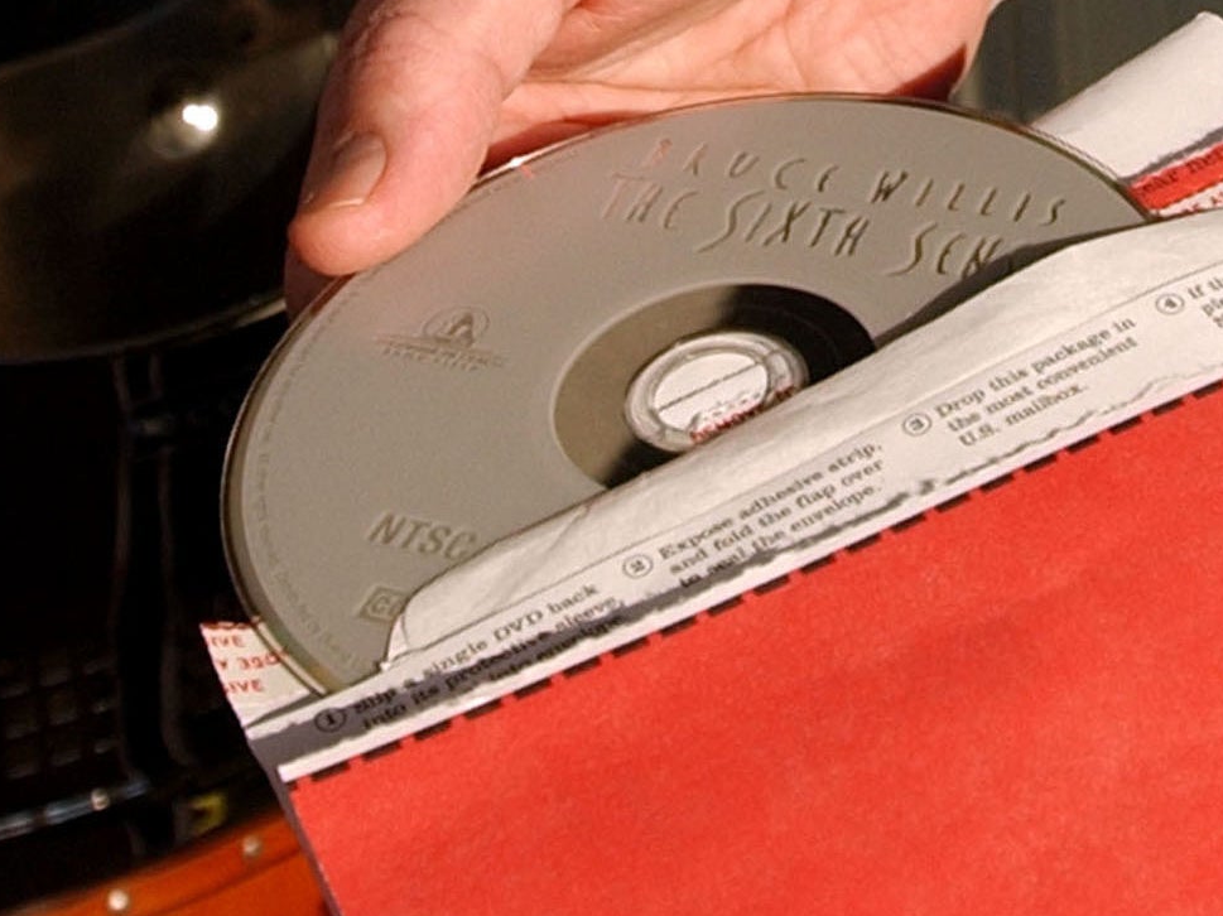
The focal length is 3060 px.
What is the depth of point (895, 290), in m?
0.367
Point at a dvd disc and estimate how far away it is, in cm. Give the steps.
Position in the image: (608, 332)
Opposite edges: (230, 524), (1031, 133)
Size in the image = sqrt((1031 - 230)^2 + (524 - 133)^2) = 891 px
Actual size: about 10.8 cm
Distance from the camera = focal length * actual size / size in the image = 3060 * 10.8 / 891 = 37.1 cm
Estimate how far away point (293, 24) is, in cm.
50.5
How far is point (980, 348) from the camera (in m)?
0.350
